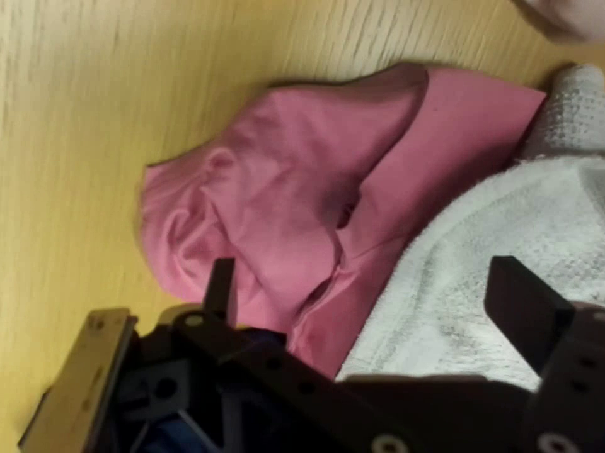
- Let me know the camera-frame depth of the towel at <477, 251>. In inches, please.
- 9.9 inches
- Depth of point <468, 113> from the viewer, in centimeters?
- 24.3 centimeters
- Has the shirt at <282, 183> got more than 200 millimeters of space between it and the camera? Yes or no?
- Yes
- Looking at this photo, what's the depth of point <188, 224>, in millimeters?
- 246 millimeters
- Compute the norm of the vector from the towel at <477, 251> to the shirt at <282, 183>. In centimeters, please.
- 11.0 centimeters
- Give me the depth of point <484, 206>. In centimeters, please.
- 24.0 centimeters
